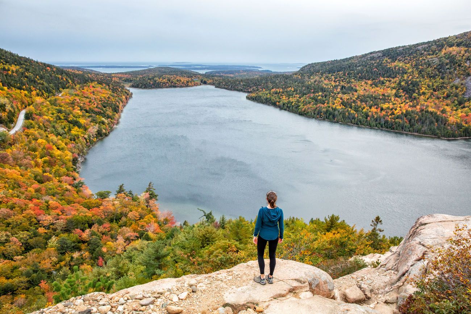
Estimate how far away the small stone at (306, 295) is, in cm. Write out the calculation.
Edges: (298, 296), (312, 293)
True size ~ 38.0 cm
Apparent size = sqrt((312 - 298)**2 + (296 - 293)**2) = 14 px
Focal length ~ 260 px
Distance = focal length * true size / apparent size = 260 * 38.0 / 14 = 705.7 cm
